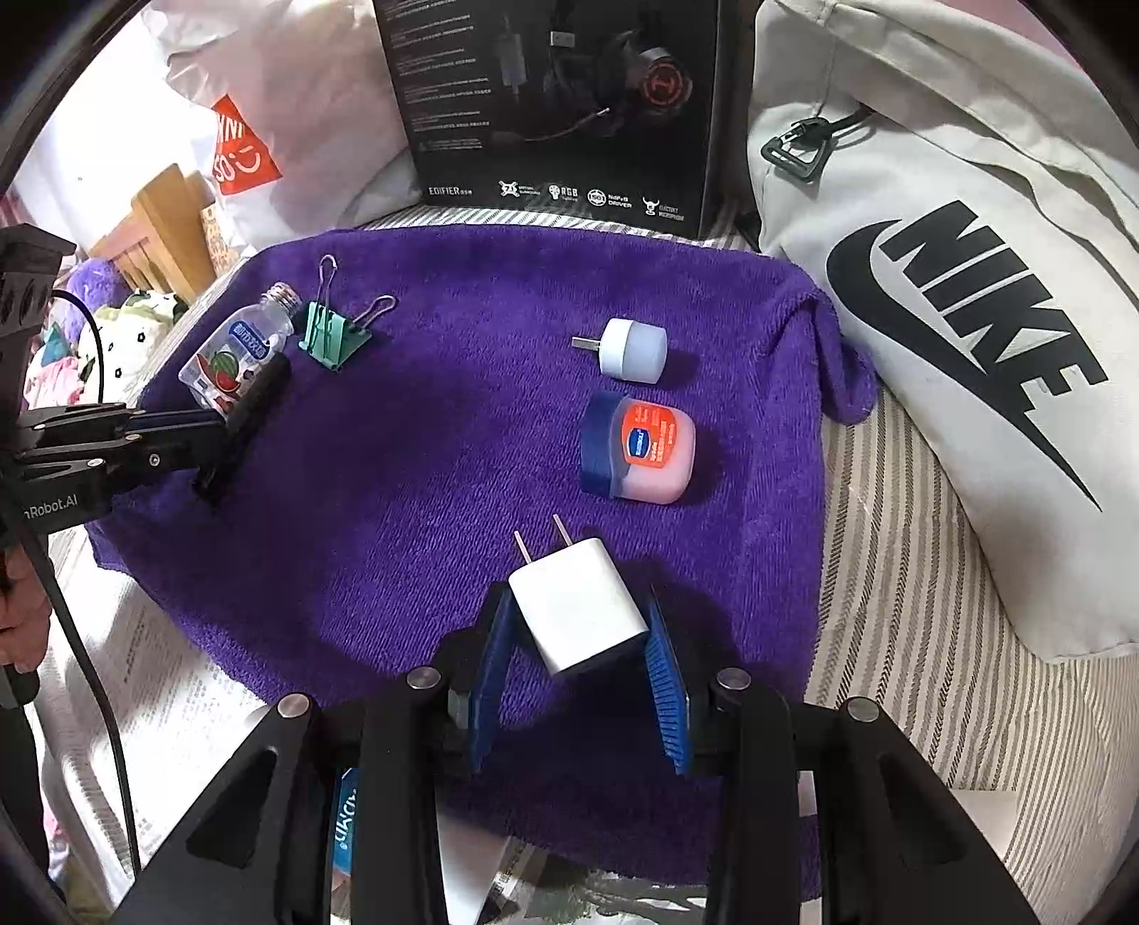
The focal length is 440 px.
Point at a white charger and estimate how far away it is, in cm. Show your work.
Position in the image: (583, 617)
Edges: (522, 614), (617, 570)
Size in the image = sqrt((617 - 522)^2 + (614 - 570)^2) = 105 px
True size ≈ 2.6 cm
Distance from the camera = focal length * true size / size in the image = 440 * 2.6 / 105 = 10.9 cm
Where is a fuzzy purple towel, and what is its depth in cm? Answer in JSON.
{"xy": [357, 538], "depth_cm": 14.2}
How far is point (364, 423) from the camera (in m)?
0.167
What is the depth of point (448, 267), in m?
0.193
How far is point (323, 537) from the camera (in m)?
0.143
